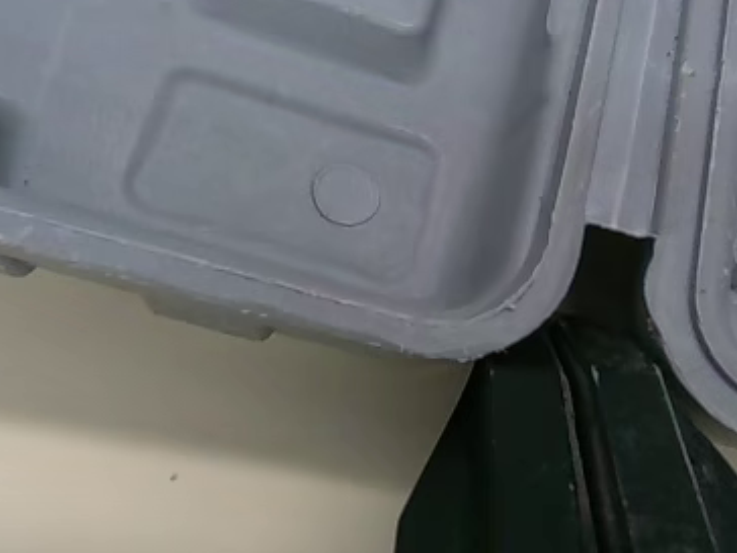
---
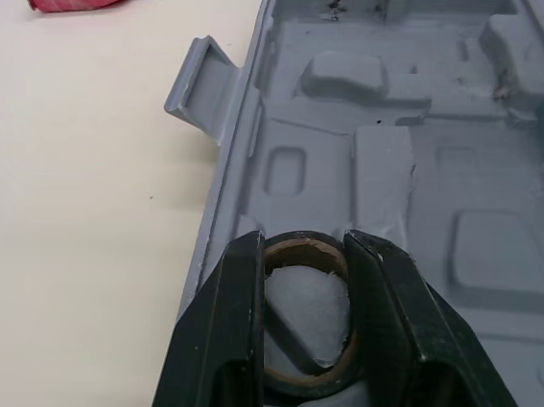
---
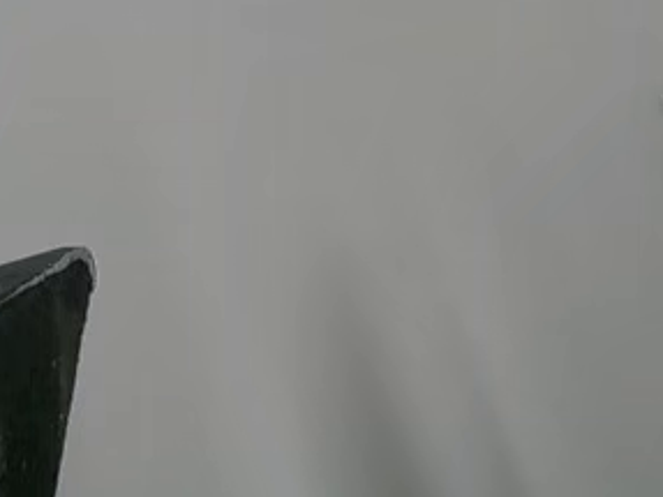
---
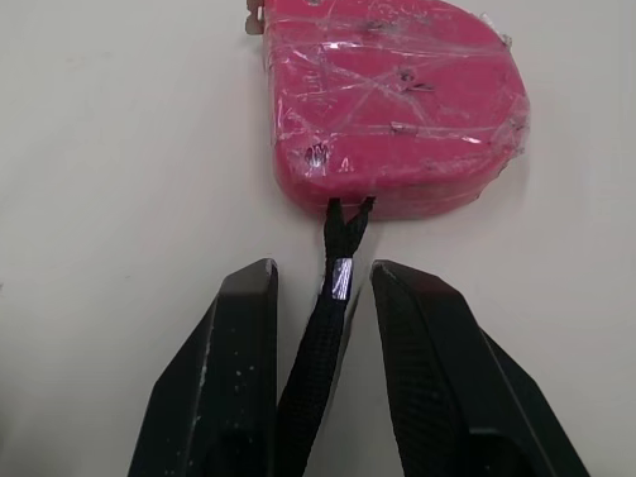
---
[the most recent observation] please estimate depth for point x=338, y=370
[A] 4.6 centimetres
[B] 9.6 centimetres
B

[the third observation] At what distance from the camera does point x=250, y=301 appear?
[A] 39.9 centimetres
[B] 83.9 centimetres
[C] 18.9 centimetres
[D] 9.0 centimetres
C

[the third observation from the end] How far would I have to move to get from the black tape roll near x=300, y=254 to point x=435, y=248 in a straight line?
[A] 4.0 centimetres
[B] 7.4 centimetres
A

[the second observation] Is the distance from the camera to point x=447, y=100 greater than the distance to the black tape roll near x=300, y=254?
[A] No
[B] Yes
B

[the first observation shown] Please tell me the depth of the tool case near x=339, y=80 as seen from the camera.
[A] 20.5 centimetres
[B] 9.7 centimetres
B

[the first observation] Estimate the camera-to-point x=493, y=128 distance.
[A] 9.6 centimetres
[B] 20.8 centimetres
A

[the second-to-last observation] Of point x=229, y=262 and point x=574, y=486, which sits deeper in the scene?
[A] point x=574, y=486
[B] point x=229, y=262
B

